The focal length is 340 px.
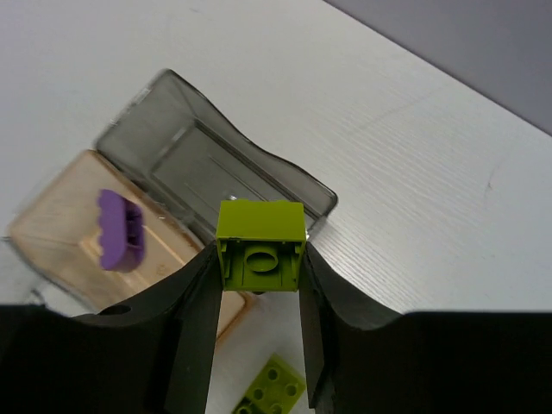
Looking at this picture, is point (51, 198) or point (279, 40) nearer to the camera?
point (51, 198)

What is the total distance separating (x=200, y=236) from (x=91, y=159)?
96 mm

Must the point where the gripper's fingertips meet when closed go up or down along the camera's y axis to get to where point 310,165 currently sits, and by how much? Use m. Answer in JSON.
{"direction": "up", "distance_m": 0.056}

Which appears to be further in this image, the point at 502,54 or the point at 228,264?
the point at 502,54

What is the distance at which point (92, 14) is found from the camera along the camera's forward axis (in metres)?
0.347

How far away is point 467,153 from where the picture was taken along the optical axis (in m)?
0.277

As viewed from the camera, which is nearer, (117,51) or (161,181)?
(161,181)

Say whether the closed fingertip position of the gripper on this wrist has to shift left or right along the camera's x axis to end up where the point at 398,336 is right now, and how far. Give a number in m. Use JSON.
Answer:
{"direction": "right", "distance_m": 0.021}

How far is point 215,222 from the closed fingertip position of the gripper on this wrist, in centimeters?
14.2

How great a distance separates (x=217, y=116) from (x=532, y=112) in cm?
24.9

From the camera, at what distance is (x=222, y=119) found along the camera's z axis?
0.819 feet

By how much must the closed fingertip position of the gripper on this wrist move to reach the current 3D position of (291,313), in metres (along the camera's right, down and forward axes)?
(0.018, 0.062, 0.112)

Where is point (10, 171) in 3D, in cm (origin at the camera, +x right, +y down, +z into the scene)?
(-24.9, -3.8, 31.3)

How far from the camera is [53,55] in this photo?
33.9 centimetres

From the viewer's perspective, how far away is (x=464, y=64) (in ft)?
0.900

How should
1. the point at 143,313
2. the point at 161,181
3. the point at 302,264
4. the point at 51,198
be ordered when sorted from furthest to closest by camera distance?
the point at 161,181 > the point at 51,198 > the point at 302,264 > the point at 143,313

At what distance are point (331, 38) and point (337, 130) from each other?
0.094 m

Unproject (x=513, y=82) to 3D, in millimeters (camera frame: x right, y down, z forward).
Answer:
(184, -100, 258)

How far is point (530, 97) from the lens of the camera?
0.259 meters

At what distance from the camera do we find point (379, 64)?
0.303 m

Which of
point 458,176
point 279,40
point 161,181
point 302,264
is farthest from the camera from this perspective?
point 279,40

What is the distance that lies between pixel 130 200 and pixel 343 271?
189 millimetres

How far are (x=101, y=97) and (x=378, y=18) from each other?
0.877ft

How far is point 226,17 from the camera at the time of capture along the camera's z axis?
33.0 centimetres

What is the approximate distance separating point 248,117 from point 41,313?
0.926 feet

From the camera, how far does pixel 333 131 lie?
11.50 inches

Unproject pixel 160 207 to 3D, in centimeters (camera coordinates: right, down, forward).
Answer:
(-8.3, -0.3, 24.2)
